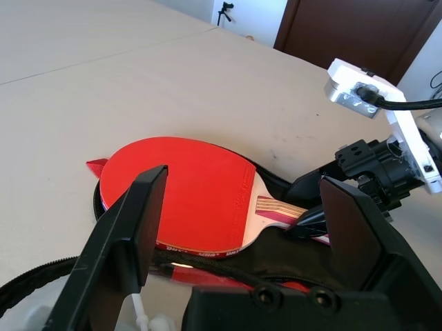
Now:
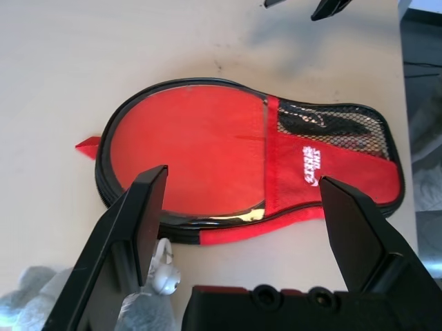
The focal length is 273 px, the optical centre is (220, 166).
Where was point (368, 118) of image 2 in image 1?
hidden
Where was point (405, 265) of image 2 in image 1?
on the gripper
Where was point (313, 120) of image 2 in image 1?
hidden
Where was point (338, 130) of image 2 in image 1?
hidden
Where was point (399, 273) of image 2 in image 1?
on the gripper
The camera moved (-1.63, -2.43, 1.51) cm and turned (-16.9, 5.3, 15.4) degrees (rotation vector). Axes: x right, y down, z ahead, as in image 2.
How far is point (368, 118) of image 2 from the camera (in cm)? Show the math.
In image 1: hidden, so can't triangulate
Depth by eye ~ 30.9 cm
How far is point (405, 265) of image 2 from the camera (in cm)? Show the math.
In image 1: it moves with the camera, so can't triangulate
Depth by eye ~ 7.5 cm
